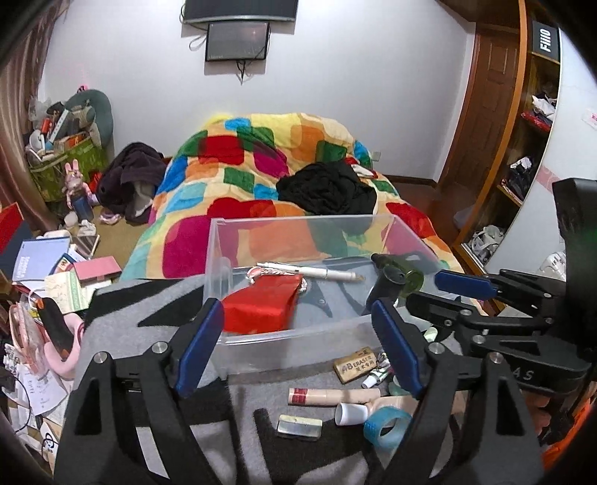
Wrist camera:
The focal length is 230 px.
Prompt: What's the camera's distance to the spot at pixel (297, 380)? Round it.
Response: Somewhere near 19cm.

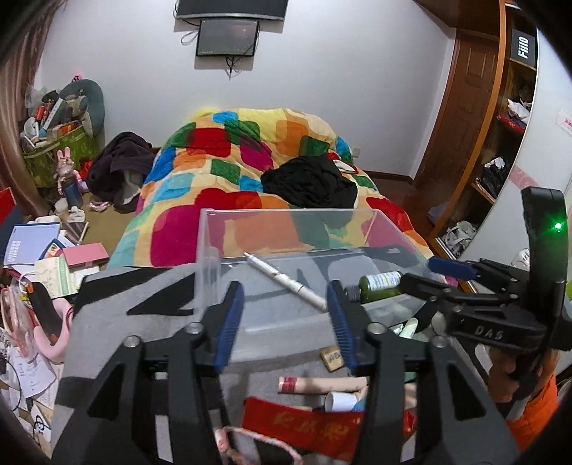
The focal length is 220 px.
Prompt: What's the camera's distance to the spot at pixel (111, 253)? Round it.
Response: Somewhere near 53cm.

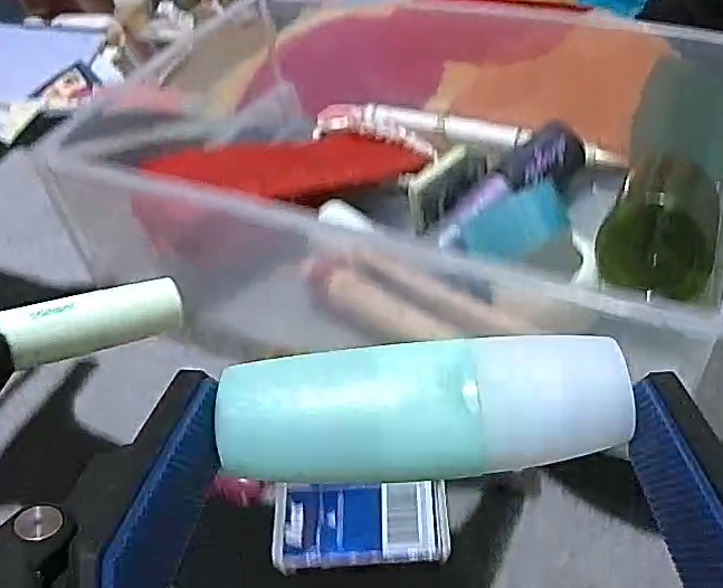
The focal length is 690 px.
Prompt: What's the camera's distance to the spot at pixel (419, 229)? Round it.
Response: Somewhere near 29cm.

